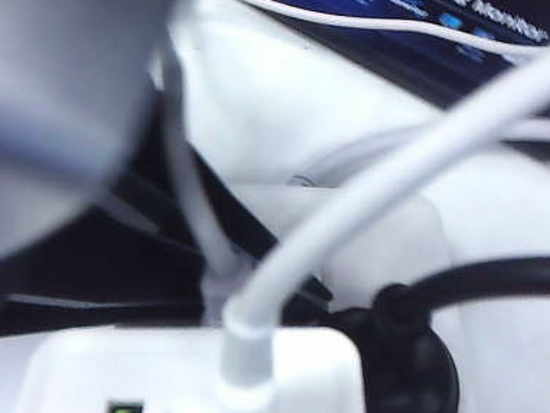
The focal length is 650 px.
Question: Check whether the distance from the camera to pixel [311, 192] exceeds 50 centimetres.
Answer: Nope

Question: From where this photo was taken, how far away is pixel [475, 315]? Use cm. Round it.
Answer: 22 centimetres

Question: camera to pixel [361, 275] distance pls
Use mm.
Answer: 198 millimetres

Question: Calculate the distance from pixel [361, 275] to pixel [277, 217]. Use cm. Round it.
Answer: 3 centimetres

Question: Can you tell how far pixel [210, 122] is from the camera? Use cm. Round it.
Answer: 27 centimetres

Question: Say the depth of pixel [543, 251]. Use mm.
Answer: 225 millimetres

